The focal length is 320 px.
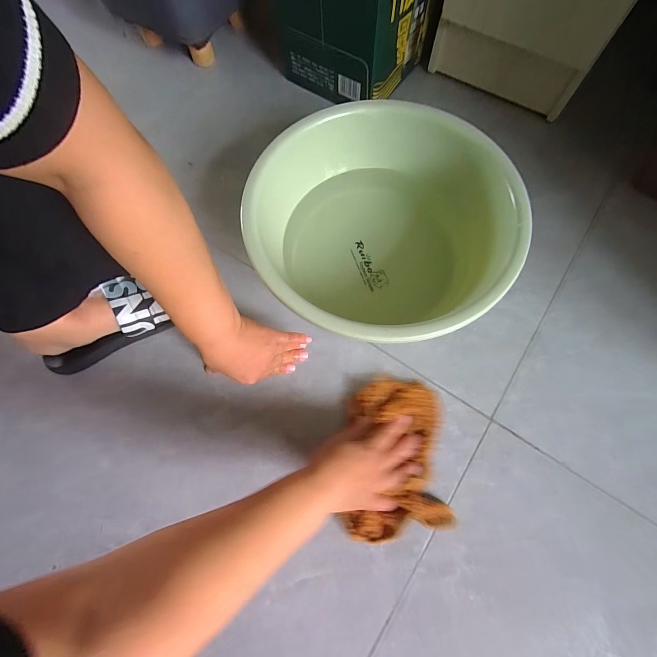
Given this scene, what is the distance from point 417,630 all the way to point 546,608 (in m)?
0.156

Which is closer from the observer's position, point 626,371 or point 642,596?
point 642,596

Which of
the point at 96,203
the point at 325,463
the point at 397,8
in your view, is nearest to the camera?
the point at 96,203

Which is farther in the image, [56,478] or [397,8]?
[397,8]

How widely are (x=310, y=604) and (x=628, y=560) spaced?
15.39 inches

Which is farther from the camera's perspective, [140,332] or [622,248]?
[622,248]

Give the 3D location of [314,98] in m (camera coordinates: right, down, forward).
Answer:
(-0.030, -0.481, 0.675)

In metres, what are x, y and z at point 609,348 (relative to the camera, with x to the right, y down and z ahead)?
(0.416, 0.029, 0.478)

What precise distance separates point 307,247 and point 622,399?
0.505 meters

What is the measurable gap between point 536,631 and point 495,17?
0.998m

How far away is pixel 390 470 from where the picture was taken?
399mm

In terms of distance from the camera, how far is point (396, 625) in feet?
1.254

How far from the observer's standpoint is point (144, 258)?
10.19 inches

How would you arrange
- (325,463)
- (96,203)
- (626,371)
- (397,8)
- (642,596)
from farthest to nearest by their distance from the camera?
(397,8)
(626,371)
(642,596)
(325,463)
(96,203)

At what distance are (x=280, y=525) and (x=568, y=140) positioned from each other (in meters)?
0.783

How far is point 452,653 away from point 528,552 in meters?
0.146

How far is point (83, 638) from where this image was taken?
177 millimetres

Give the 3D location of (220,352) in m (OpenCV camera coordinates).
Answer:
(-0.124, 0.027, 0.370)

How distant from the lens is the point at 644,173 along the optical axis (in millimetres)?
558

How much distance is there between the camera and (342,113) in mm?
450

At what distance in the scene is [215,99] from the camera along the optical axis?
2.437ft

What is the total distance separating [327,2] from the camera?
0.590 metres

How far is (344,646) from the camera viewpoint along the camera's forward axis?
1.236 ft
